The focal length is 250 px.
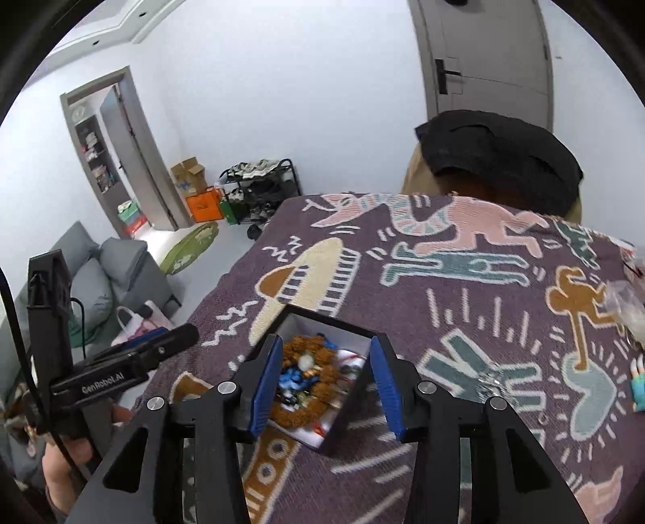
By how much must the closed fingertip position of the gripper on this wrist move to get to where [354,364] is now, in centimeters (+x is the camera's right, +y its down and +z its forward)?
(2.8, 5.5, 11.9)

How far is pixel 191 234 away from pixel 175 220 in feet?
1.494

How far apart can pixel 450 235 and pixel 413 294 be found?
0.148m

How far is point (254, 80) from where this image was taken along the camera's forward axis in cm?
133.0

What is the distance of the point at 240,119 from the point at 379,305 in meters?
1.982

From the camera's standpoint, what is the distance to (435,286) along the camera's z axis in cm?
30.8

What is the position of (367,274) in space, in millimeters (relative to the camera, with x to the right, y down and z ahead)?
(58, -5, 351)

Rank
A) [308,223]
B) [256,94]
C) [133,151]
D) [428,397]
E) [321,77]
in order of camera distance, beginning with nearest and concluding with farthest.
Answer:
[428,397], [308,223], [321,77], [256,94], [133,151]

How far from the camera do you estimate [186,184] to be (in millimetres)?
2129

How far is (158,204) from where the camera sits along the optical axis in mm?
2335

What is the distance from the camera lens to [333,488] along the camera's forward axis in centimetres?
16.3

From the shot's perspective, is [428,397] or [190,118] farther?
[190,118]

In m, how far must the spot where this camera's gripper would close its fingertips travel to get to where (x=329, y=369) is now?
0.099

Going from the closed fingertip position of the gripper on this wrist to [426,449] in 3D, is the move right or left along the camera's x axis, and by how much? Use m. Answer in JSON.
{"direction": "right", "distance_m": 0.027}

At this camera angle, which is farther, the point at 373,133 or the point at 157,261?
the point at 157,261

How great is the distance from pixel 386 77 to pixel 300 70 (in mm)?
572

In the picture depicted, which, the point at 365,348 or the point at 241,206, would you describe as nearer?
the point at 365,348

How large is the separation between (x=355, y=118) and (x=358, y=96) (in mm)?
163

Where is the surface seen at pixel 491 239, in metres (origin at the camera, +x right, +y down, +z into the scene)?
(0.279, -0.065, 0.350)

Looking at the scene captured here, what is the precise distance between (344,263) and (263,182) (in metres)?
1.695

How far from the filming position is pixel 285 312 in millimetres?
256

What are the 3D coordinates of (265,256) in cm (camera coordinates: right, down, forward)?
(-10.7, -3.6, 42.3)

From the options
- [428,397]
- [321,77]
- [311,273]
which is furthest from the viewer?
[321,77]

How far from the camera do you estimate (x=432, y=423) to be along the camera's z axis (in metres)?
0.062

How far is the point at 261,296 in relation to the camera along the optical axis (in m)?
0.359

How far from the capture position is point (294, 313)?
25.5 centimetres

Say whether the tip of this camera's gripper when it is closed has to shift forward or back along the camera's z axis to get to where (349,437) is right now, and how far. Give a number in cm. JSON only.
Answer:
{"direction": "forward", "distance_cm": 6.9}
